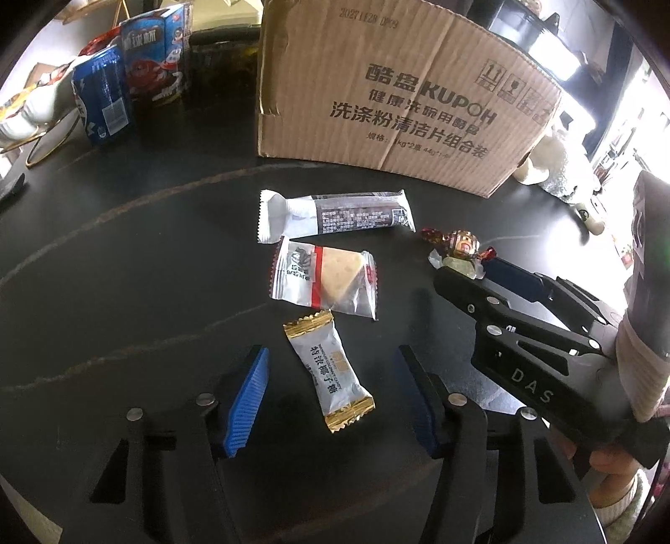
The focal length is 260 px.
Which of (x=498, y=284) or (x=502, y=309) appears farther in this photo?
(x=498, y=284)

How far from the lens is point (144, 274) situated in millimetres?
127

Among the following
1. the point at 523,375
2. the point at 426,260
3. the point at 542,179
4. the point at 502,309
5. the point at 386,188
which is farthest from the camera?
the point at 542,179

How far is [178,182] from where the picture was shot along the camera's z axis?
16.1 centimetres

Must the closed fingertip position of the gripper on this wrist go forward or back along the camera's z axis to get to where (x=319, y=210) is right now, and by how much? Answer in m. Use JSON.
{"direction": "forward", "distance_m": 0.022}

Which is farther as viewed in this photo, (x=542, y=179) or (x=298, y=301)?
(x=542, y=179)

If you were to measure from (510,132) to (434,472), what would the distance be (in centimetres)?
24.9

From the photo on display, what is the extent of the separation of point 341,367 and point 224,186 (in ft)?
0.48

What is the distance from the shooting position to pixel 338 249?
160mm

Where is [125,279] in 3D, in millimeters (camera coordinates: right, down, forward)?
(-129, -3, 123)

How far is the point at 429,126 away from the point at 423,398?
17.7 cm

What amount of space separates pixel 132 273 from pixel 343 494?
17.6 cm

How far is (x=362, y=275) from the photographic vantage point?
147mm

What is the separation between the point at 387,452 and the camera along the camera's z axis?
0.372ft

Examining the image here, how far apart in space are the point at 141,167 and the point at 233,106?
0.12 meters

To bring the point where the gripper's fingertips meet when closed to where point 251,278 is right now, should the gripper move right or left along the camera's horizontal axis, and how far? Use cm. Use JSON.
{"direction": "left", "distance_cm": 4.5}

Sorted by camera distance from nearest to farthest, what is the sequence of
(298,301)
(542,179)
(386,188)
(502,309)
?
(502,309) → (298,301) → (386,188) → (542,179)

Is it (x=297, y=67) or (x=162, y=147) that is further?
(x=162, y=147)

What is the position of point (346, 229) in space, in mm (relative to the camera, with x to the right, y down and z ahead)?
(9, -35, 161)

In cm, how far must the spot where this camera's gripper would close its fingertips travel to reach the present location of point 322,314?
2.0

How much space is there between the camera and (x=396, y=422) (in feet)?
0.40

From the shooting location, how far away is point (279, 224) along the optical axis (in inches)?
5.84

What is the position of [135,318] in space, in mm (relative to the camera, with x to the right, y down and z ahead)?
(-113, 19, 115)

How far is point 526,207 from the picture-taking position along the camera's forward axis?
254mm

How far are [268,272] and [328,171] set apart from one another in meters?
0.10

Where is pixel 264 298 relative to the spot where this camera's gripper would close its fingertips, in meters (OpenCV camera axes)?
(-0.037, -0.027, 0.007)

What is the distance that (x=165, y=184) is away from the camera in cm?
15.8
